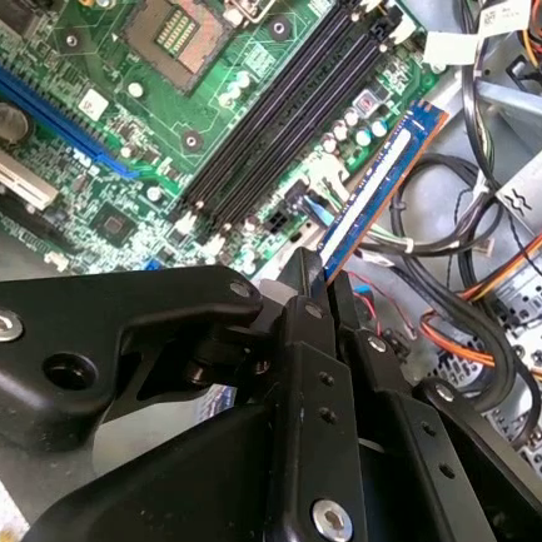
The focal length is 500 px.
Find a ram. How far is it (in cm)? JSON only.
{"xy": [376, 189], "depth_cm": 16.4}
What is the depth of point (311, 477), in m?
0.068
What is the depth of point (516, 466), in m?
0.097
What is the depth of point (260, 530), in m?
0.065
